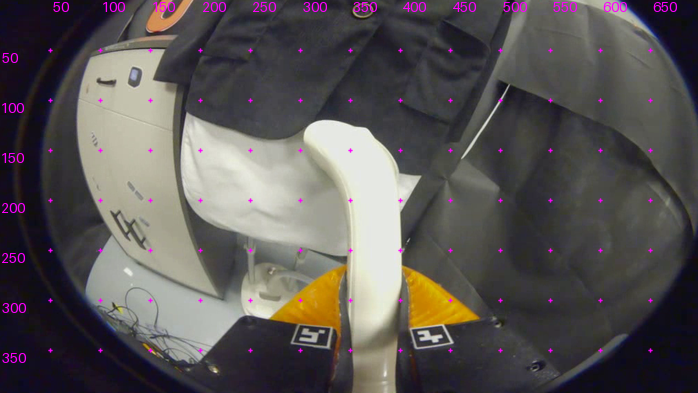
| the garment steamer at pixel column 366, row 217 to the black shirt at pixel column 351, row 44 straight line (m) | 0.199 |
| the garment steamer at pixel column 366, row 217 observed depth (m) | 0.127 |
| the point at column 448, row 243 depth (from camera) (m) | 0.854 |
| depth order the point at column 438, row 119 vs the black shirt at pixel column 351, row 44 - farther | point at column 438, row 119 |
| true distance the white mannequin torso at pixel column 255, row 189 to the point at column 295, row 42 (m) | 0.210 |
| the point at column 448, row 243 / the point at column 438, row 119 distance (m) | 0.763 |
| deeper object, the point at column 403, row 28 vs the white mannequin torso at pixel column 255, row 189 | white mannequin torso at pixel column 255, row 189 |
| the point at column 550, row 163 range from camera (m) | 0.474 |
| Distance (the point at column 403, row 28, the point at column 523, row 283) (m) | 0.873 |
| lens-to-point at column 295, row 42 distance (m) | 0.173 |
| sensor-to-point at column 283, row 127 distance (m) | 0.225 |
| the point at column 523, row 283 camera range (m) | 0.536 |
